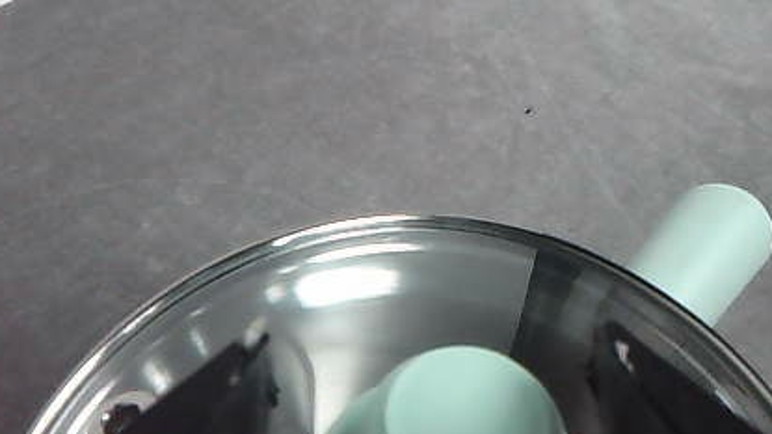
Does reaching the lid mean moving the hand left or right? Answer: left
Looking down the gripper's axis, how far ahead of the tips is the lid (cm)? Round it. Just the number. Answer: 8
